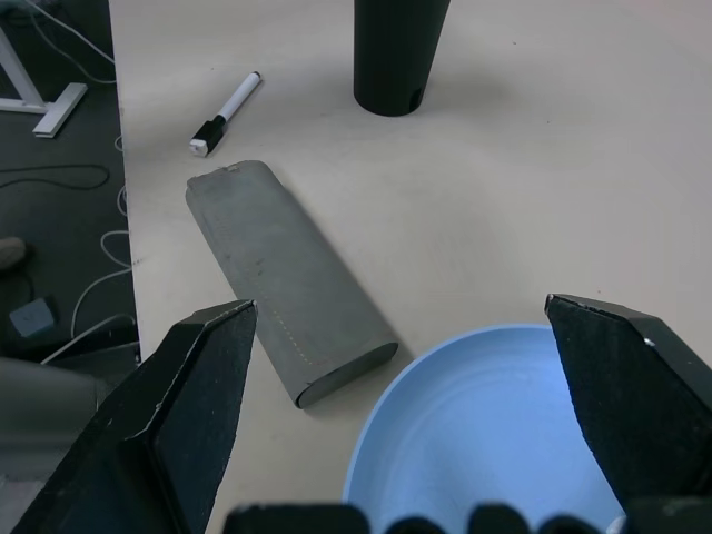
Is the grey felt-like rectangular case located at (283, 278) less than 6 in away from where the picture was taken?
No

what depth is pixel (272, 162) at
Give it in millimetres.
320 mm

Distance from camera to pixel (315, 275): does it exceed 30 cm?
No

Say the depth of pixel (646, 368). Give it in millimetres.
69 mm

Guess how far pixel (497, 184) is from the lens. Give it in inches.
12 in

